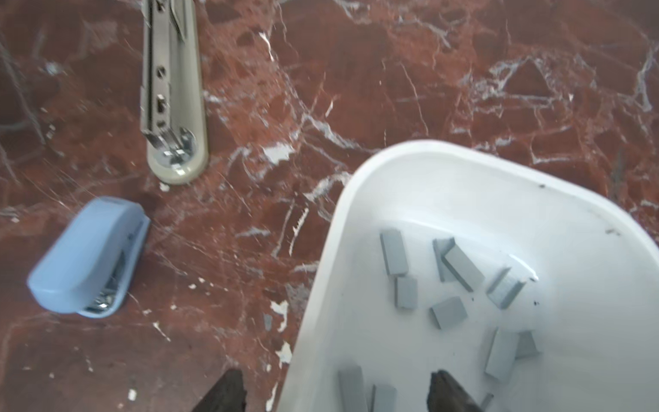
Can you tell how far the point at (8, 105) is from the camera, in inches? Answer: approx. 8 in
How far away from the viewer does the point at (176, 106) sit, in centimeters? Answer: approx. 19 cm
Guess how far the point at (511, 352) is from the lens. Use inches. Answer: approx. 7 in
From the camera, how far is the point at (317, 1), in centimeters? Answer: approx. 26 cm
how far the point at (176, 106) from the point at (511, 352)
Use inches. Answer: approx. 10 in
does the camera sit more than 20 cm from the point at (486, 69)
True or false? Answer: true
